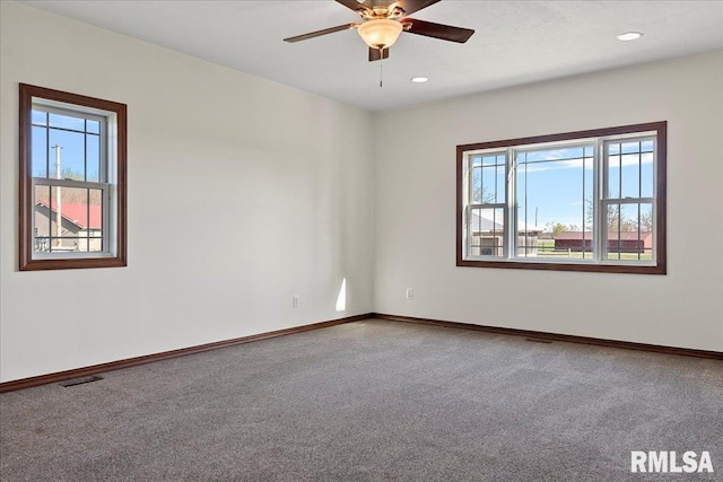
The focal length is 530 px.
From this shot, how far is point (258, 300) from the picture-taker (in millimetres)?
5566

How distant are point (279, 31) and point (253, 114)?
53.9 inches

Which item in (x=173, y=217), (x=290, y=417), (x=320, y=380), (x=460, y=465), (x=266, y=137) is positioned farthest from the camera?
(x=266, y=137)

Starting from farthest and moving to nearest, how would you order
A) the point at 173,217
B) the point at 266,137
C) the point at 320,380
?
the point at 266,137 > the point at 173,217 > the point at 320,380

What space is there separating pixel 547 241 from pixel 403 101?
237 centimetres

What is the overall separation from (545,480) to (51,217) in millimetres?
3837

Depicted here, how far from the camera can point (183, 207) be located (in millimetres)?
4855

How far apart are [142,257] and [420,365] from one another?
253 centimetres

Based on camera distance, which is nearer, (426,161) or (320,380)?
(320,380)

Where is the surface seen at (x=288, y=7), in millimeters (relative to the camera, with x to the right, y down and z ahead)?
(-524, -1681, 3832)

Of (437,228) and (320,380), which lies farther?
(437,228)

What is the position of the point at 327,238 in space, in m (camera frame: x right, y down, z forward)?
(-0.41, -0.03, 6.41)

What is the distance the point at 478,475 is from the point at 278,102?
4.47 metres

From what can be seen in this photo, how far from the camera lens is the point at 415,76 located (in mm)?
5438

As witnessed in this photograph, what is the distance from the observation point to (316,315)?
247 inches

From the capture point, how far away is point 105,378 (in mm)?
4020

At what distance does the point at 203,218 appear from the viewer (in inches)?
198

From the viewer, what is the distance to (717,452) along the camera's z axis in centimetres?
264

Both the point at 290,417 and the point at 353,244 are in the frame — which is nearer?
the point at 290,417

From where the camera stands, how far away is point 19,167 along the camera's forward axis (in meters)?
3.78

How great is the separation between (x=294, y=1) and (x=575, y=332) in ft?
13.5

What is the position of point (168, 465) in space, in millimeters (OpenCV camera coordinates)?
(-901, 1052, 2494)

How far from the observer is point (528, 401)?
3.48m
